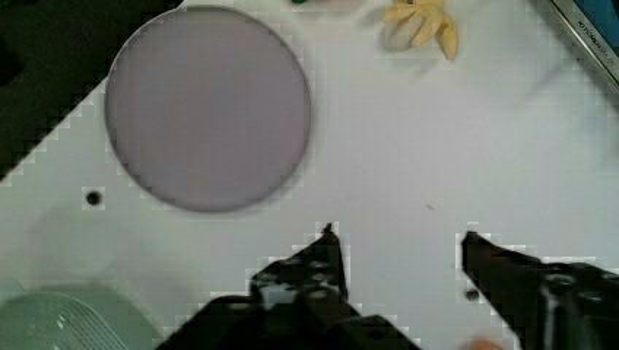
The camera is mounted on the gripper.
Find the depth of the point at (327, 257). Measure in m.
The depth is 0.138 m.
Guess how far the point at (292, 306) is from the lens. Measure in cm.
That's 10.8 cm.
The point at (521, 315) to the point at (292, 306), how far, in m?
Roughly 0.074 m in a straight line.
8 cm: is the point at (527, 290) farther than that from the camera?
Yes
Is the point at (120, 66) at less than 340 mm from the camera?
No
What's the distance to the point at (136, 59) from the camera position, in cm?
Estimated at 51.7 cm.
